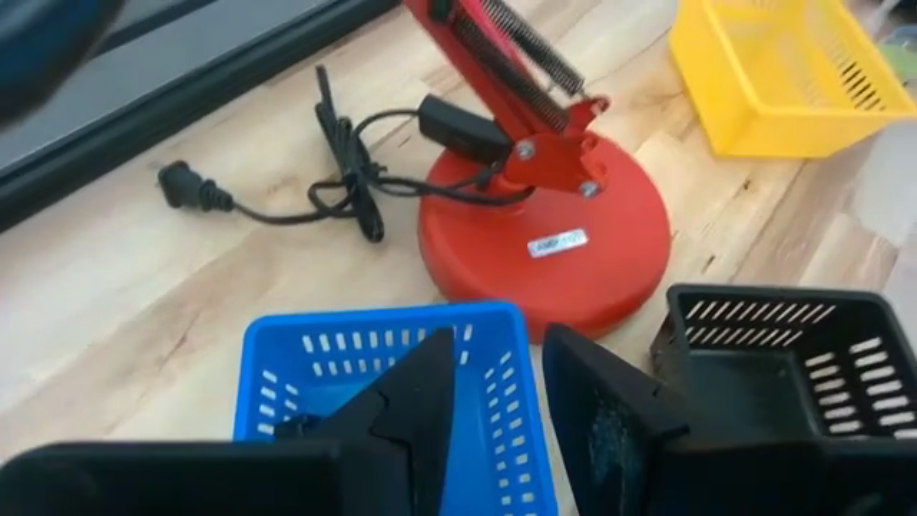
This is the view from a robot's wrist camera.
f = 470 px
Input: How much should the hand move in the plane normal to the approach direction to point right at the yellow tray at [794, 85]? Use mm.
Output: Shift 256mm to the right and 63mm up.
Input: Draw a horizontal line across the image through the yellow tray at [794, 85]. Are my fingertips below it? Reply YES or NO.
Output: YES.
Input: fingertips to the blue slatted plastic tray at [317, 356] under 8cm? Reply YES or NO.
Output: NO
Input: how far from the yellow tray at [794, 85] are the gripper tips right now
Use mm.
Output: I estimate 399mm.
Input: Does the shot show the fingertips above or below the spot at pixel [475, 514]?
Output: In the shot, the fingertips are above the spot at pixel [475, 514].
